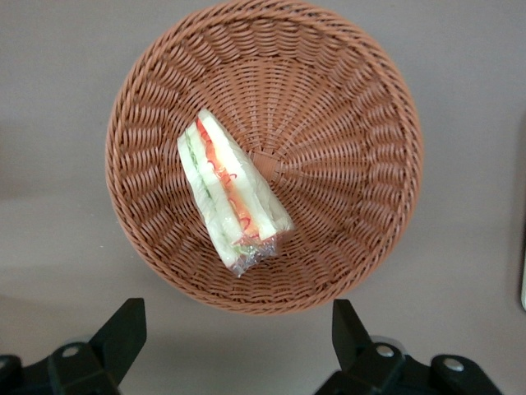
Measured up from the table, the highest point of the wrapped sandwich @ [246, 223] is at 12.9 cm.
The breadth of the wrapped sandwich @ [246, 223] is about 5.7 cm.
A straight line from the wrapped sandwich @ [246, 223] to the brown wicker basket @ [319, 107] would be 15.1 cm long.
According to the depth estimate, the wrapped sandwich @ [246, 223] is 23.7 cm from the camera.
